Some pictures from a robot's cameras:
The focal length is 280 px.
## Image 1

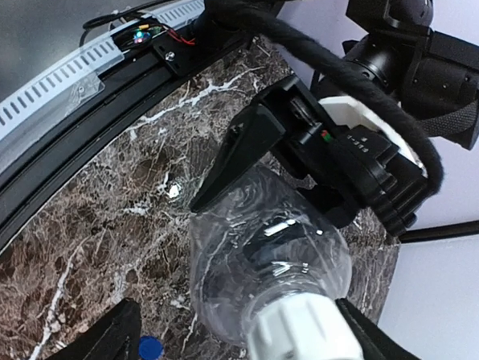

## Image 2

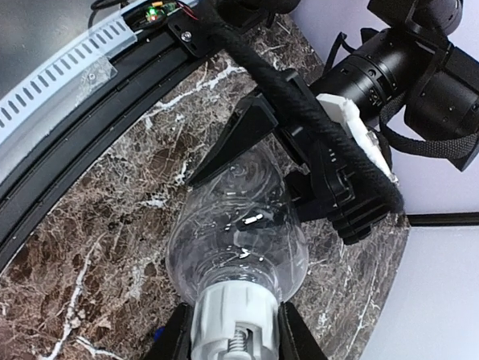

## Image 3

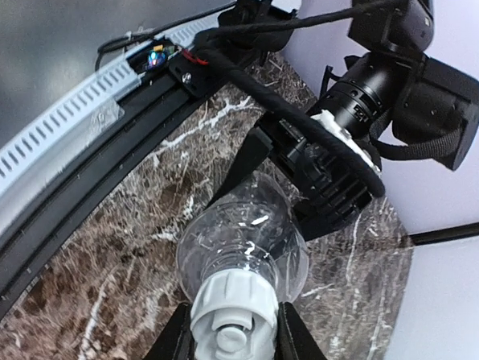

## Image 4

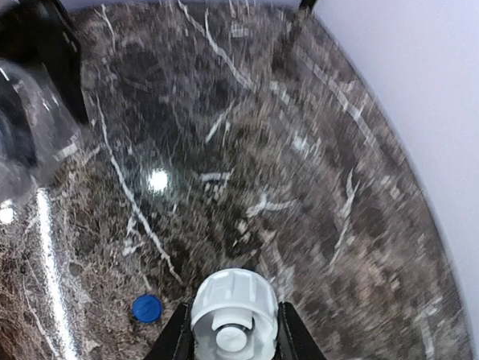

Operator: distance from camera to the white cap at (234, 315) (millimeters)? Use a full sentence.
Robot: The camera sees the white cap at (234, 315) at a depth of 80 millimeters.
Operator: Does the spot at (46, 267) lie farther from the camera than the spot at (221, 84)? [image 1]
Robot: No.
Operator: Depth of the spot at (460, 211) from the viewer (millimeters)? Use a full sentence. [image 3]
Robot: From where the picture was taken, the spot at (460, 211) is about 601 millimeters away.
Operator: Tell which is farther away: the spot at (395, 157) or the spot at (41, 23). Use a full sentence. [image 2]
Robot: Comparing the spot at (41, 23) and the spot at (395, 157), the more distant object is the spot at (395, 157).
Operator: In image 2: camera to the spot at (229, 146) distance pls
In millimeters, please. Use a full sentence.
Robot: The distance between the lens and the spot at (229, 146) is 169 millimeters.
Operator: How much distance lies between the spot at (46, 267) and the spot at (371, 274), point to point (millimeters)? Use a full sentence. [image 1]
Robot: The spot at (46, 267) and the spot at (371, 274) sit about 642 millimeters from each other.
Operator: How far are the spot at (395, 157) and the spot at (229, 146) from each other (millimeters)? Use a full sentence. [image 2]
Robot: The distance of the spot at (395, 157) from the spot at (229, 146) is about 623 millimeters.
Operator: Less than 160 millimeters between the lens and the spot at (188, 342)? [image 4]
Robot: Yes.
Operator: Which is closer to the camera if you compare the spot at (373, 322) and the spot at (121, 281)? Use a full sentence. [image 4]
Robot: Of the spot at (373, 322) and the spot at (121, 281), the shallower in depth is the spot at (121, 281).
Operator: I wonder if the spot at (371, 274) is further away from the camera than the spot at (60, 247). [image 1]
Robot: Yes.
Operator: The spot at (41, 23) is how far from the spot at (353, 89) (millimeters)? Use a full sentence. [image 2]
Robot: The distance of the spot at (353, 89) from the spot at (41, 23) is about 332 millimeters.
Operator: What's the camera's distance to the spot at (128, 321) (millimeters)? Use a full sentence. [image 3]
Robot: The spot at (128, 321) sits 264 millimeters from the camera.
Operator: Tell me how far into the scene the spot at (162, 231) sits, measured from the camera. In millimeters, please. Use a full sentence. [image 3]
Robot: The spot at (162, 231) has a depth from the camera of 315 millimeters.
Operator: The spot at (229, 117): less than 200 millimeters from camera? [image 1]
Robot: No.
